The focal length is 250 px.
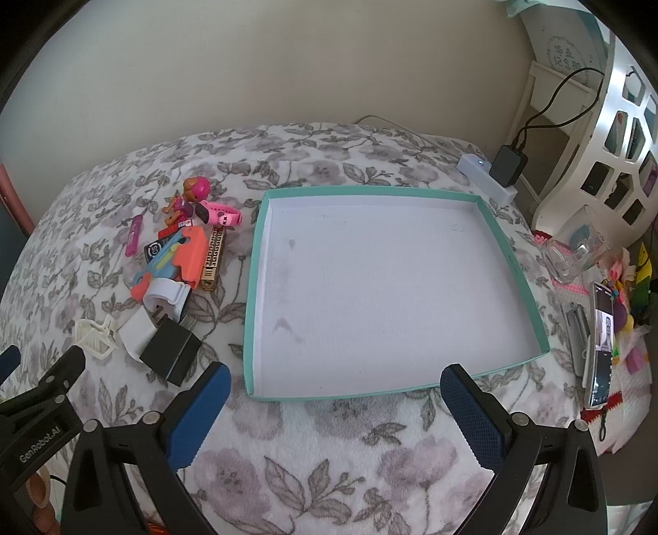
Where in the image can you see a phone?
[601,341]

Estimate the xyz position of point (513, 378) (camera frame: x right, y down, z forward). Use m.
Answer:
(0.188, 0.092, 0.204)

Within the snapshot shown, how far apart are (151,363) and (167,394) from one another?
0.04 meters

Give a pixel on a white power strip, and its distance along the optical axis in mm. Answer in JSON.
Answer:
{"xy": [485, 175], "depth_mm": 342}

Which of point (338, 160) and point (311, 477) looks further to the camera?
point (338, 160)

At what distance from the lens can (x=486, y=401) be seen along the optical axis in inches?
2.77

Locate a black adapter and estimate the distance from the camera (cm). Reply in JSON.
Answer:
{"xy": [509, 165], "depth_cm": 29.2}

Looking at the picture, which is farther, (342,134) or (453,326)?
(342,134)

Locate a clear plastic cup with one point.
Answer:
[575,255]

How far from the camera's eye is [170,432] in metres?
0.06

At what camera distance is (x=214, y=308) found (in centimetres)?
23.9

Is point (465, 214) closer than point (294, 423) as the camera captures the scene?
No

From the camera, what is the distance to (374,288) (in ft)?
0.82

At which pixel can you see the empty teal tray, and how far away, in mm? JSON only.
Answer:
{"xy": [253, 288], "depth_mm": 219}

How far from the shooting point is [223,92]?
40.4 centimetres

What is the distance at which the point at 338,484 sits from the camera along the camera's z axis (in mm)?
160

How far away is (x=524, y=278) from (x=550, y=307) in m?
0.08

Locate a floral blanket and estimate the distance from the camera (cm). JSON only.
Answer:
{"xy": [337, 461], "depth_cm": 17.1}

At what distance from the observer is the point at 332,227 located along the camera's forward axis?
29.1 centimetres

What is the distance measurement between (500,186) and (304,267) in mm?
348

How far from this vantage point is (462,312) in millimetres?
240

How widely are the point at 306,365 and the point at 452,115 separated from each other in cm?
60.1

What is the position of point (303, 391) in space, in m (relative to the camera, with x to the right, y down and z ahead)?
(-0.025, 0.085, 0.201)
